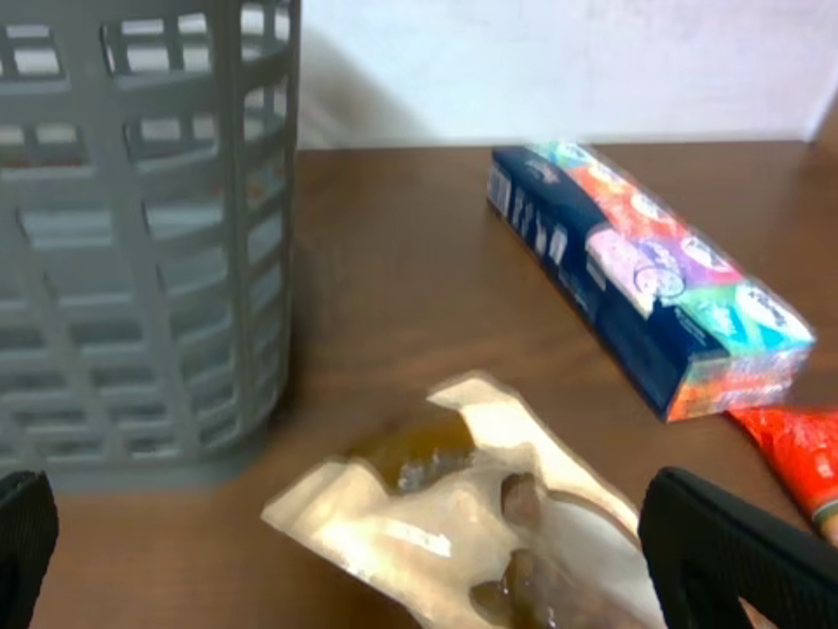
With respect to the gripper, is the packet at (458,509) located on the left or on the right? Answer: right
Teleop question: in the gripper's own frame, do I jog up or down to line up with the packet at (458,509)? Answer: down
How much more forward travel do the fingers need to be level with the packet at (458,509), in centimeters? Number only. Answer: 10
